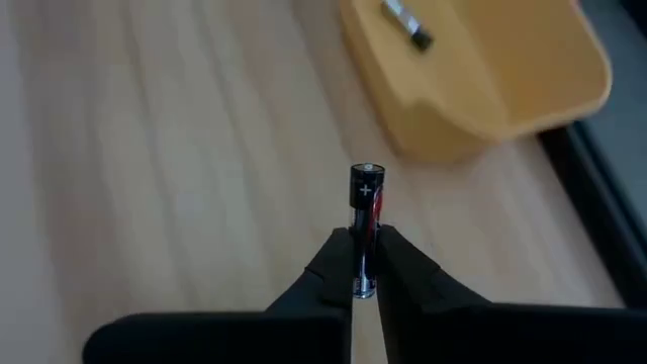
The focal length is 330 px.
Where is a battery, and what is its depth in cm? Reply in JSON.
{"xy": [364, 221], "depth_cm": 9.9}
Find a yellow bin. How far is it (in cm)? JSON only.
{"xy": [505, 81], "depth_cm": 20.2}
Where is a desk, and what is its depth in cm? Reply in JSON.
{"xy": [153, 152], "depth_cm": 16.0}
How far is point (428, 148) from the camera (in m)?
0.16
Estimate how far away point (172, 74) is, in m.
0.17
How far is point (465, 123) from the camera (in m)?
0.13
